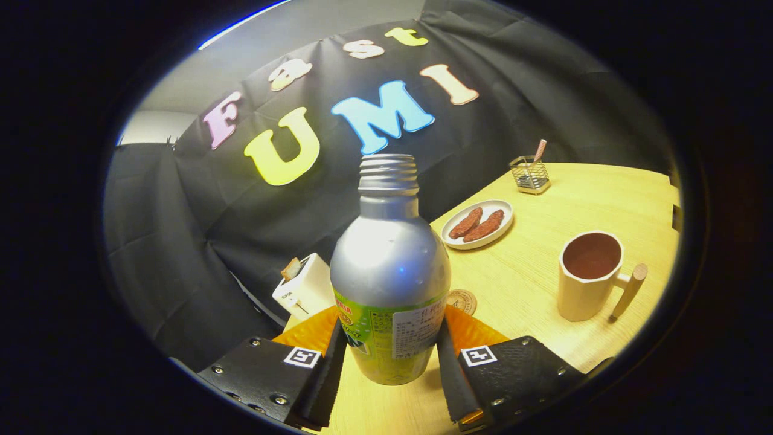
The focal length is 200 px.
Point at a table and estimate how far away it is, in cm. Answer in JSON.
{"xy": [543, 284], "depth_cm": 24.7}
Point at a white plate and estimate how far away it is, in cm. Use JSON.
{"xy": [476, 225], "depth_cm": 52.0}
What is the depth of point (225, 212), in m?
0.632
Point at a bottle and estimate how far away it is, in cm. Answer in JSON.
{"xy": [389, 272], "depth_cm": 7.7}
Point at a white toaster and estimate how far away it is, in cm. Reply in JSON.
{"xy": [304, 287], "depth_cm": 38.8}
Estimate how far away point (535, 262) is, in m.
0.298
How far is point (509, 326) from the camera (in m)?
0.223
